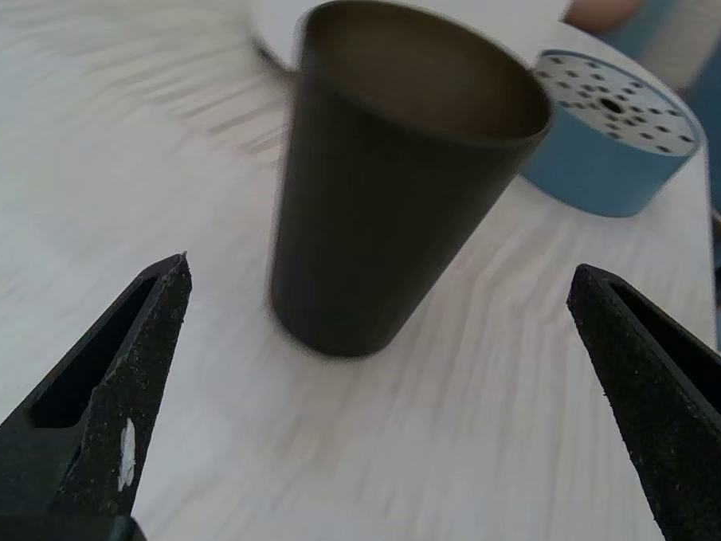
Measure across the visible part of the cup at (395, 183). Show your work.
Real span ≈ 7.1 cm
Endpoints: (283, 168), (497, 198)
Apparent span = √((497 - 283)² + (198 - 168)²) = 216 px
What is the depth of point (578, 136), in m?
0.319
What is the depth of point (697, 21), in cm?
96.8
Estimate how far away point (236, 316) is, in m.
0.223
